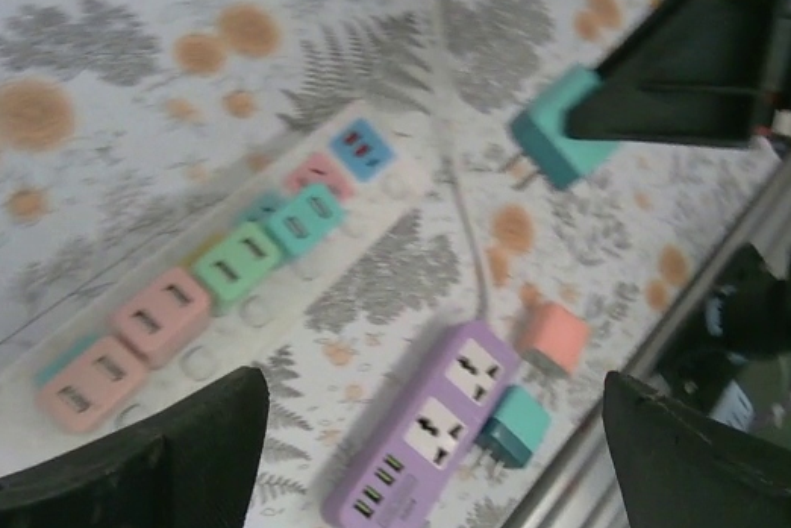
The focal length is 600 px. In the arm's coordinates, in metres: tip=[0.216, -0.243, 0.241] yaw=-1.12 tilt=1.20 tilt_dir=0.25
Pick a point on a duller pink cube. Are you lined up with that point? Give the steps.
Duller pink cube: at (168, 313)
Spot straight below the gripper: (256, 434)
Gap right in the image ≈ -0.058 m
Gap up in the image ≈ 0.047 m
Image right, in the arm's axes = (cos(yaw), sin(yaw)) = (cos(-1.12), sin(-1.12)) = (0.436, -0.900)
Image up, in the arm's axes = (-sin(yaw), cos(yaw)) = (0.900, 0.436)
Move = gap right × image right + gap up × image up = -0.058 × (0.436, -0.900) + 0.047 × (0.900, 0.436) = (0.017, 0.073) m
Goal = tip + move = (0.216, -0.243) + (0.017, 0.073) = (0.233, -0.170) m
Length of the move = √(0.017² + 0.073²) = 0.075 m
Lined up (within 0.02 m)? 0.075 ≥ 0.02, so no
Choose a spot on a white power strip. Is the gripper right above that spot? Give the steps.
White power strip: at (0, 434)
Spot straight below the gripper: (256, 434)
Gap right in the image ≈ -0.121 m
Gap up in the image ≈ -0.007 m
Image right, in the arm's axes = (cos(yaw), sin(yaw)) = (cos(-1.12), sin(-1.12)) = (0.436, -0.900)
Image up, in the arm's axes = (-sin(yaw), cos(yaw)) = (0.900, 0.436)
Move = gap right × image right + gap up × image up = -0.121 × (0.436, -0.900) + (-0.007) × (0.900, 0.436) = (-0.059, 0.106) m
Goal = tip + move = (0.216, -0.243) + (-0.059, 0.106) = (0.157, -0.137) m
Length of the move = √((-0.059)² + 0.106²) = 0.121 m
Lined up (within 0.02 m)? 0.121 ≥ 0.02, so no
